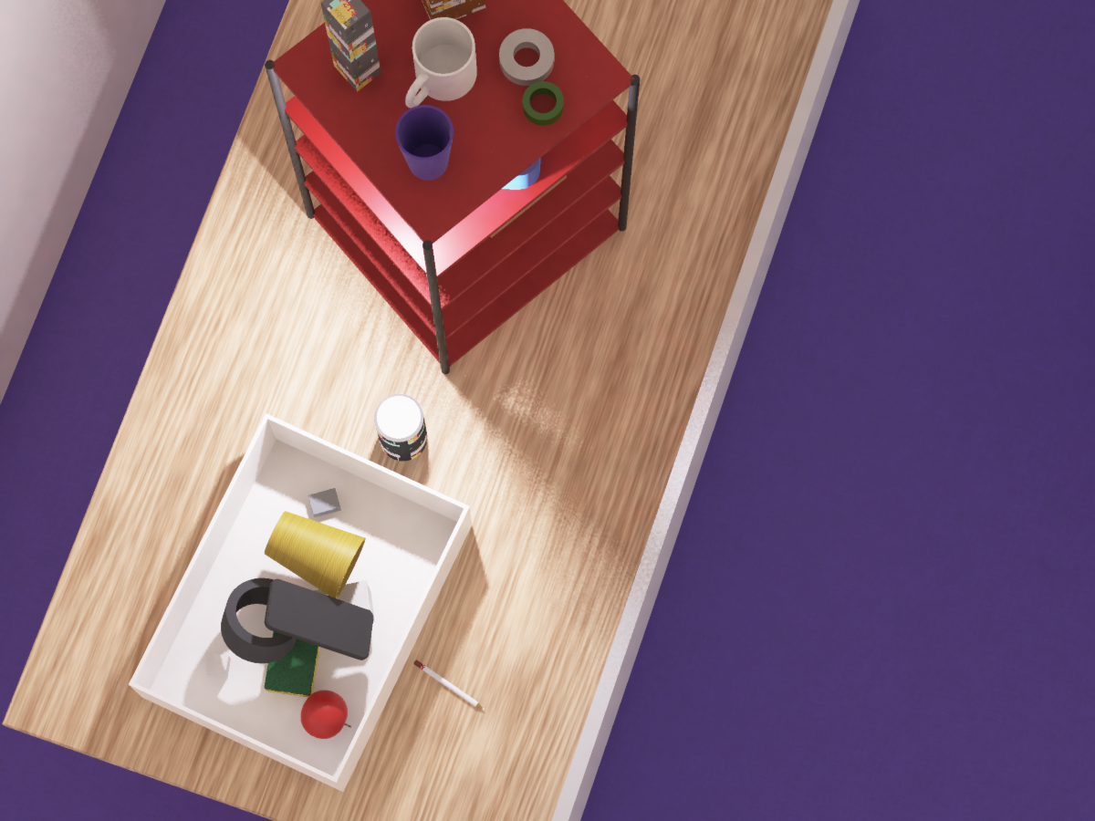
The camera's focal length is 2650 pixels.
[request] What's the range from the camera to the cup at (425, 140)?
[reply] roughly 3.13 m
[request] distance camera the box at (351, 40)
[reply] roughly 3.01 m
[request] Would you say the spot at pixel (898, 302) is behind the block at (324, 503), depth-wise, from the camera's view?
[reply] yep
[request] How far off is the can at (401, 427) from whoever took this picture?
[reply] roughly 3.51 m
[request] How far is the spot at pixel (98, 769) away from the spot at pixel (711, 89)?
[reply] roughly 1.44 m
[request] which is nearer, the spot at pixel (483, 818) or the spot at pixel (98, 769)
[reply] the spot at pixel (483, 818)
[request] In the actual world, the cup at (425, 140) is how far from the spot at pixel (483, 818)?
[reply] roughly 0.94 m
